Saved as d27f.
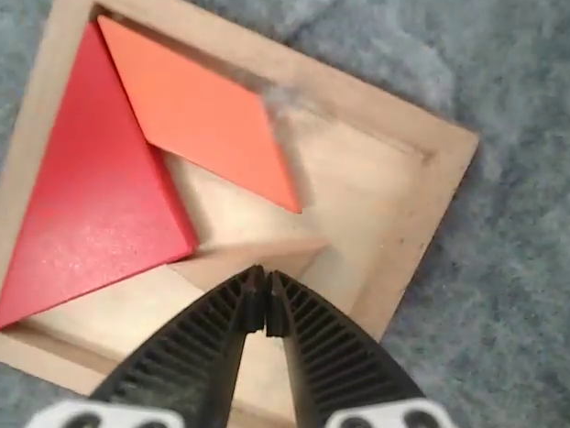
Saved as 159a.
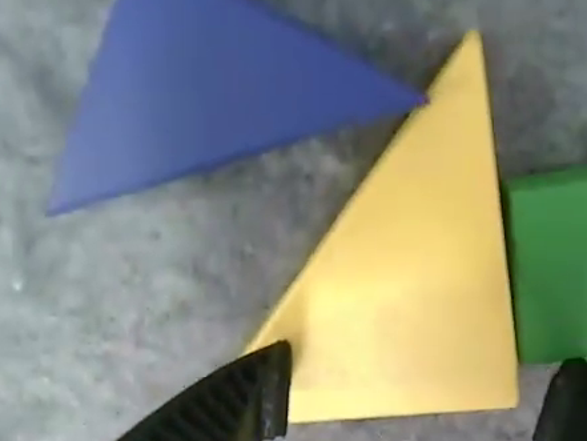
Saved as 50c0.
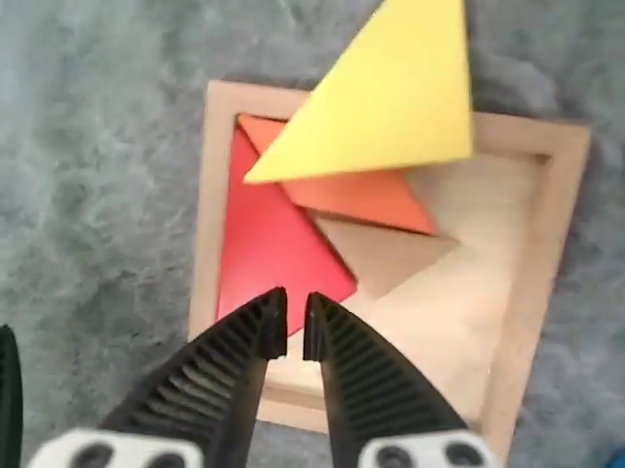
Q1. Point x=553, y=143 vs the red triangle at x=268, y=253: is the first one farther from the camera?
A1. no

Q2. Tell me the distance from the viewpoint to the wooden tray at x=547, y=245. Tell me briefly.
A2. The depth of the wooden tray at x=547, y=245 is 5.7 in.

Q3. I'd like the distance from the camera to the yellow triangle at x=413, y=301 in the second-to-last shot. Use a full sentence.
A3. The camera sees the yellow triangle at x=413, y=301 in the second-to-last shot at a depth of 4.3 in.

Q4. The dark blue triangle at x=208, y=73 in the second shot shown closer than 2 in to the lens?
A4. no

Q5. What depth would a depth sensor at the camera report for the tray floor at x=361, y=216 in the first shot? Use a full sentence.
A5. The camera is separated from the tray floor at x=361, y=216 in the first shot by 5.1 in.

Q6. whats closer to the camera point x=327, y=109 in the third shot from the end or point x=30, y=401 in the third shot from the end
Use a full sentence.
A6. Comparing point x=327, y=109 in the third shot from the end and point x=30, y=401 in the third shot from the end, the smaller distance from the camera belongs to point x=327, y=109 in the third shot from the end.

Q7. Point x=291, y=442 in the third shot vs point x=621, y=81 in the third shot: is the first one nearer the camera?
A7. no

